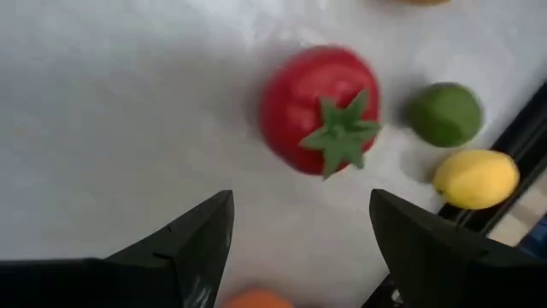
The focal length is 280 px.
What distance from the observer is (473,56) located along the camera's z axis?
0.792 feet

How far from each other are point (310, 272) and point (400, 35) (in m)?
0.234

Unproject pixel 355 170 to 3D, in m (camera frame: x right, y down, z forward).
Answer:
(0.072, 0.014, 0.250)

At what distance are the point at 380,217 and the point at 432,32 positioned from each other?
0.192m

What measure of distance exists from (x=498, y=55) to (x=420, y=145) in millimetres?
105

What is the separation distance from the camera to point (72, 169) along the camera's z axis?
0.174 metres

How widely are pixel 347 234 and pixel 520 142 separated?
20.6 cm

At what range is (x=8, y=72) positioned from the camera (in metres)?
0.145

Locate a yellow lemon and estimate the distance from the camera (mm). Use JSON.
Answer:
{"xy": [475, 178], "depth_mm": 229}

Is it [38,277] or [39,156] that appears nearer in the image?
[38,277]

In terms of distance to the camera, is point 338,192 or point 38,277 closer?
point 38,277

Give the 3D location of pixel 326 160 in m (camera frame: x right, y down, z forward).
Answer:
(0.028, 0.003, 0.150)

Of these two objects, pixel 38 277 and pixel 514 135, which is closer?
pixel 38 277

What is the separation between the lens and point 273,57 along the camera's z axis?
18.7 centimetres

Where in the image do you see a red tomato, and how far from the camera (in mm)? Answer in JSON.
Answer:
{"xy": [320, 111], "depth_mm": 145}

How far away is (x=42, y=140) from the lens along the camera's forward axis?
162 mm

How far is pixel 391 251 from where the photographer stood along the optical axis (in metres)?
0.090

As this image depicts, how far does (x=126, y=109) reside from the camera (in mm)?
170

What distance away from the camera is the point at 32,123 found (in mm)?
157
